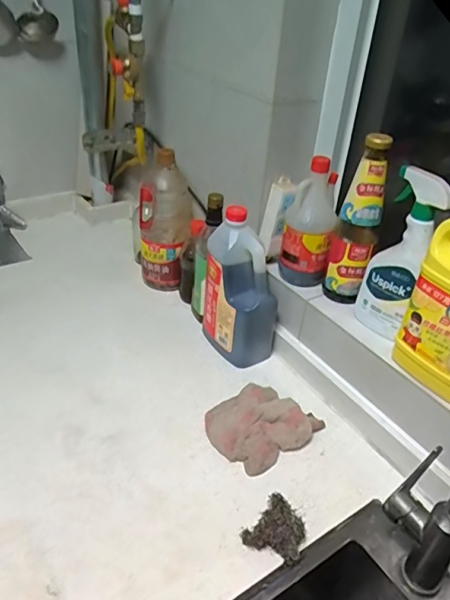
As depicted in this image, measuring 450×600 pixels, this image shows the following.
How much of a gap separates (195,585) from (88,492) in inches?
7.32

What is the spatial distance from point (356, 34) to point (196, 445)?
0.670 meters

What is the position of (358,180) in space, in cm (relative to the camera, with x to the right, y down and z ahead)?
(20.1, -17.9, 71.2)

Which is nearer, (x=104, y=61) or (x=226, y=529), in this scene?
(x=226, y=529)

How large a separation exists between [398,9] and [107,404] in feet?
2.659

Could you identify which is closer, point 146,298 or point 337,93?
point 337,93

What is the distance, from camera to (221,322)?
0.836 m

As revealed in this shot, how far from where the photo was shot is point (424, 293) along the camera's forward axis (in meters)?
0.609

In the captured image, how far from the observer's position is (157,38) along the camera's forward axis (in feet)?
3.354

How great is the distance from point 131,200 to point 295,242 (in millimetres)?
801

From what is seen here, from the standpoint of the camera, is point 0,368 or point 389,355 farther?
point 0,368

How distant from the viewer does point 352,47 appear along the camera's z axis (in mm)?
742

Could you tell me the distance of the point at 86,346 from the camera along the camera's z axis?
91.2 centimetres

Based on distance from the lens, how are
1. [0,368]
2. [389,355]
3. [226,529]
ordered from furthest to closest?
[0,368], [389,355], [226,529]

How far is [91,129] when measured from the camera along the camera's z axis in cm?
132.0

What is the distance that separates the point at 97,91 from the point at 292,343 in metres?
0.838

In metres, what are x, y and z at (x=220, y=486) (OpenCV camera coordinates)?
(-0.006, 0.259, 0.660)

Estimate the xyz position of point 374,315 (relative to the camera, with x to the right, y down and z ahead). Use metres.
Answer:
(0.235, 0.025, 0.743)

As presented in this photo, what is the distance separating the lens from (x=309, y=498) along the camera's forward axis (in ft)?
2.156

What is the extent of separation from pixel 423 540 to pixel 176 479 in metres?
0.317

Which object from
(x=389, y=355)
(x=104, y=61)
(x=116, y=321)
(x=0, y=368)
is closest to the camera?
(x=389, y=355)

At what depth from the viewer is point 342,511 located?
645 millimetres

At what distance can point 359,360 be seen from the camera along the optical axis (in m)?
0.802
